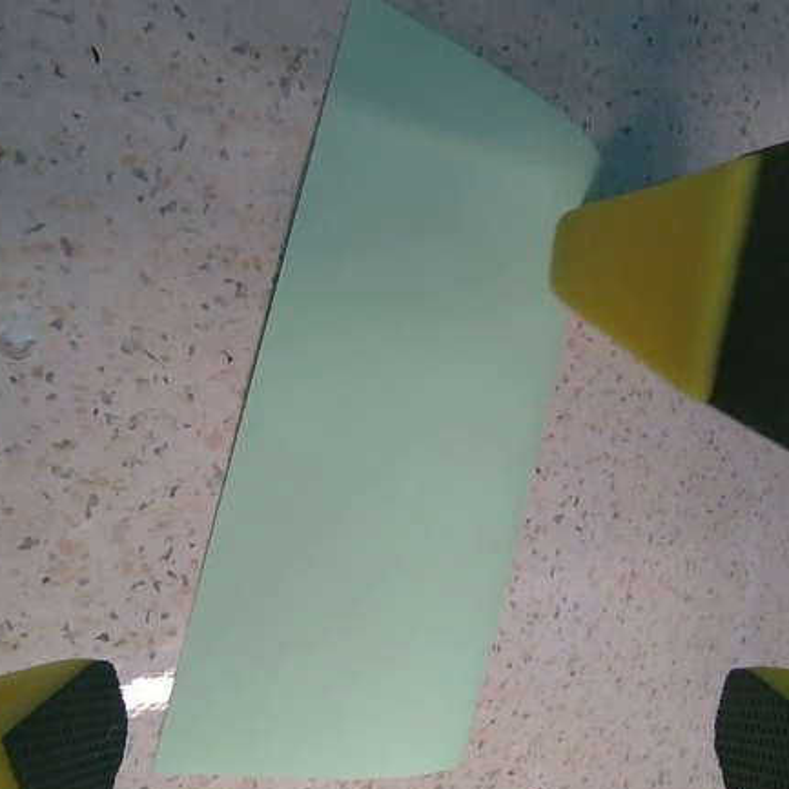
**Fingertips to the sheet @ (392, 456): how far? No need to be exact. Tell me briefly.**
The Euclidean distance from the gripper fingertips to the sheet @ (392, 456) is 10 centimeters.

